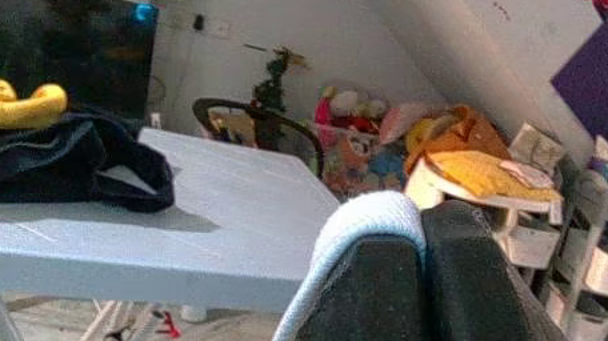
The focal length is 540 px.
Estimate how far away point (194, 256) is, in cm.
60.0
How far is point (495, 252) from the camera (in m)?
0.076
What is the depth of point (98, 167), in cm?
67.9
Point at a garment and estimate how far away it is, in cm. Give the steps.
Pixel: (59, 164)
Opposite edges: (70, 201), (74, 112)
Span in the image = sqrt((74 - 70)^2 + (201 - 112)^2) = 89 px
True span: about 11.2 cm
Distance from the camera = focal length * true span / span in the image = 540 * 11.2 / 89 = 68.0 cm
